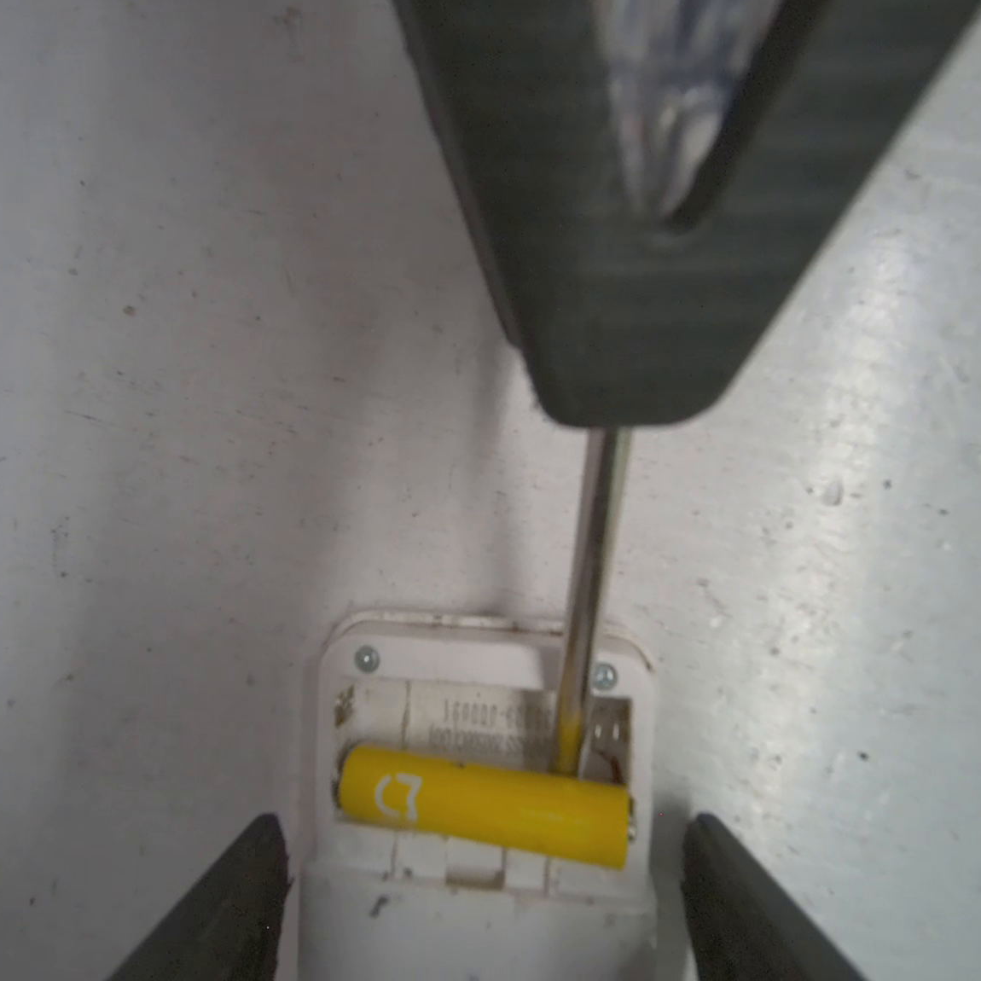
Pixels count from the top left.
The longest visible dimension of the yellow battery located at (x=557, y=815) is 4.5 centimetres.
